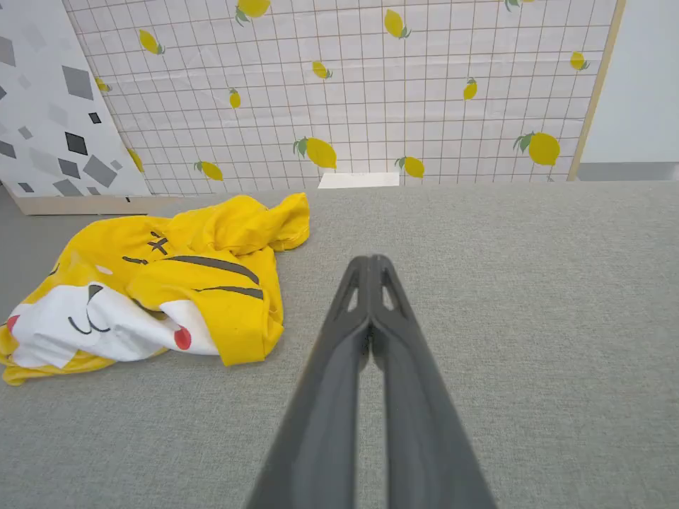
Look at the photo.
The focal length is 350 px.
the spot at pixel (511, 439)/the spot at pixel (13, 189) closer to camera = spot at pixel (511, 439)
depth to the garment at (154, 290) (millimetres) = 247
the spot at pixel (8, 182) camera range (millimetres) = 1155
